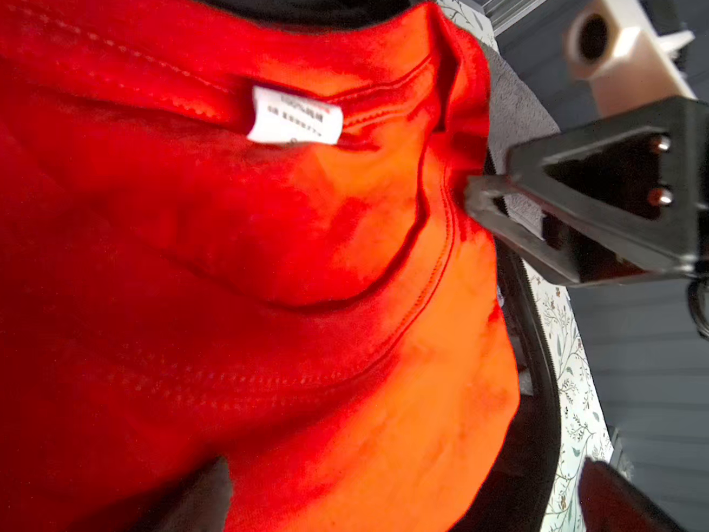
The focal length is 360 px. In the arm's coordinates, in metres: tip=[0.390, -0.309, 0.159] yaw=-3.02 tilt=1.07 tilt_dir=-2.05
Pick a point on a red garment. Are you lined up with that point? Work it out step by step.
Red garment: at (162, 293)
Going straight down, the gripper lands at: (342, 476)
Gap right in the image: about -0.057 m
Gap up in the image: about 0.040 m
Image right, in the arm's axes = (cos(yaw), sin(yaw)) = (cos(-3.02), sin(-3.02)) = (-0.993, -0.121)
Image up, in the arm's axes = (-sin(yaw), cos(yaw)) = (0.121, -0.993)
Move = gap right * image right + gap up * image up = -0.057 * (-0.993, -0.121) + 0.040 * (0.121, -0.993) = (0.061, -0.033) m
Goal = tip + move = (0.390, -0.309) + (0.061, -0.033) = (0.451, -0.342) m
Distance to move = sqrt(0.061^2 + (-0.033)^2) = 0.069 m
Lined up (within 0.02 m)? 0.069 >= 0.02, so no
